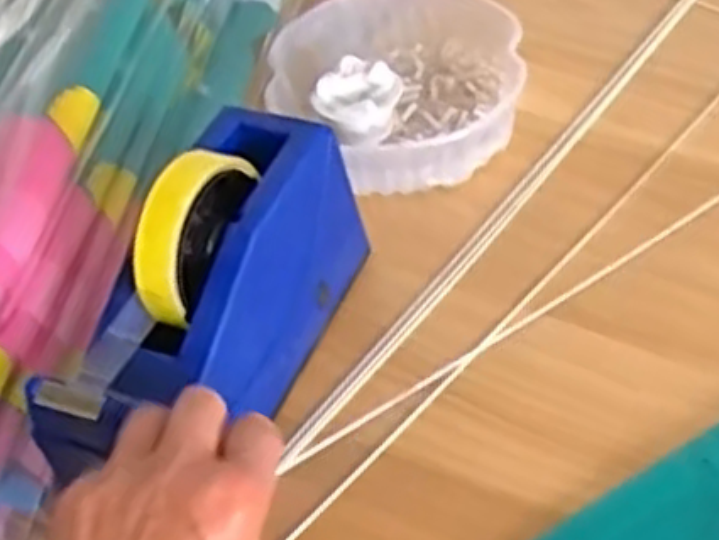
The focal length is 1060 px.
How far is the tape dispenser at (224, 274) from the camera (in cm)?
51.1
